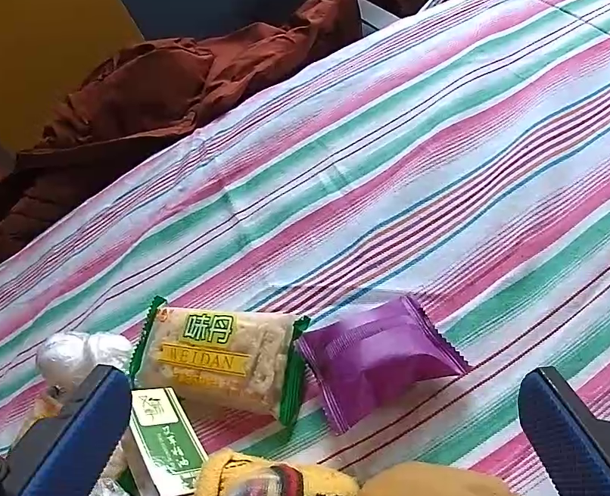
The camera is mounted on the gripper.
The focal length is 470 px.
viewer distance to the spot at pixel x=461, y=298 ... 9.1 inches.
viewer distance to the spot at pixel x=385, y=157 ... 12.3 inches.
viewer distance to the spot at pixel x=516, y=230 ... 9.4 inches.
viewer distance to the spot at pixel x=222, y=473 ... 7.0 inches.
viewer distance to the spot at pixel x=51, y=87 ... 31.9 inches.
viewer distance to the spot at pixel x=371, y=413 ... 7.8 inches.
